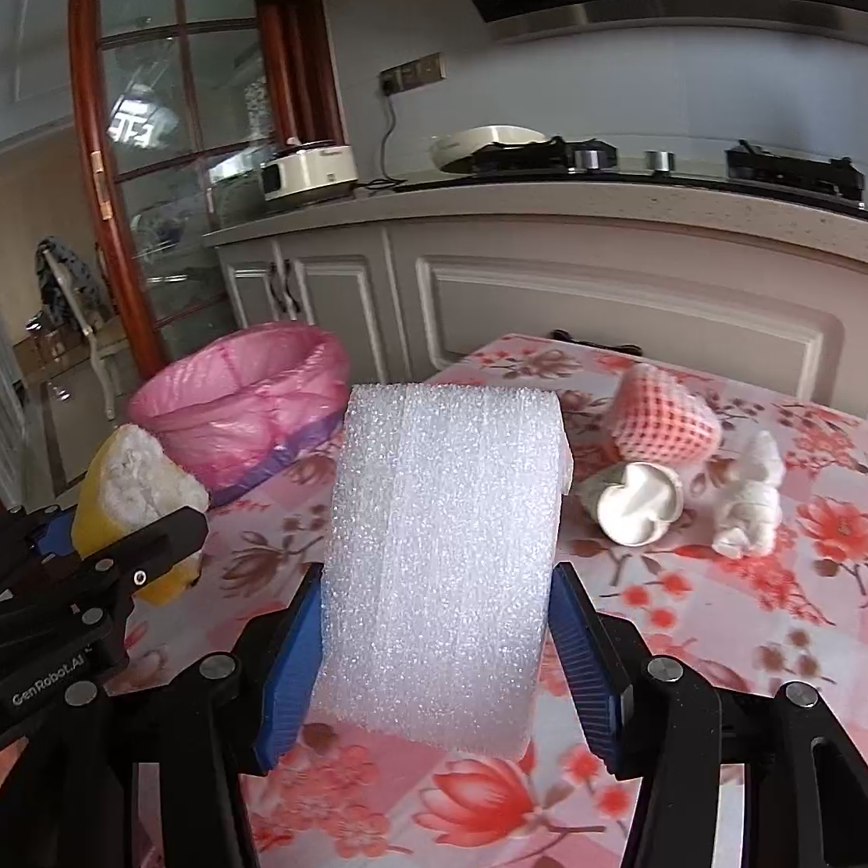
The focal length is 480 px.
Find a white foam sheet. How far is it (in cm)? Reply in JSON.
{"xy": [451, 478], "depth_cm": 10.9}
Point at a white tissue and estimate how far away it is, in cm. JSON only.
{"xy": [746, 506], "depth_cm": 24.6}
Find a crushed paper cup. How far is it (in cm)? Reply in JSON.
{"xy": [633, 503], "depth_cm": 26.7}
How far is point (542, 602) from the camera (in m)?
0.103
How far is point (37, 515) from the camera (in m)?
0.155
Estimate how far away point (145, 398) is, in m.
0.475
